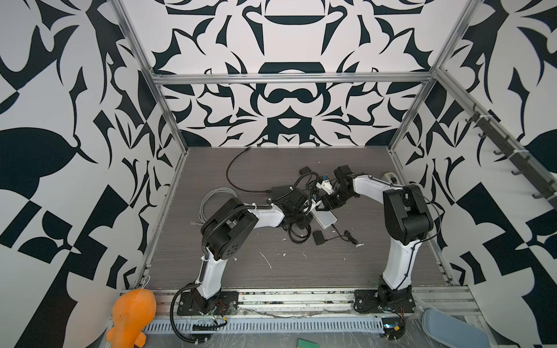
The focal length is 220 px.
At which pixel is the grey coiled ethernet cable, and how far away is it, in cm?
(206, 196), 101.6 cm
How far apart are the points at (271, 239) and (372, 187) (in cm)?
46.3
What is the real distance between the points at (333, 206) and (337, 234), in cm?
12.3
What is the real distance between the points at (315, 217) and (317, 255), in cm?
15.6
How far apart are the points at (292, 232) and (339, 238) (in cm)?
19.3
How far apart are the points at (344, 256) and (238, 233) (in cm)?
53.0
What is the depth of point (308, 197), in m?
0.80
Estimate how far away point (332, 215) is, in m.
0.95
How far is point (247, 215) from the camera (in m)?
0.54
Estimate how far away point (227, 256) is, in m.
0.54
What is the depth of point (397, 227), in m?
0.54
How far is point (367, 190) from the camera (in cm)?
67.7
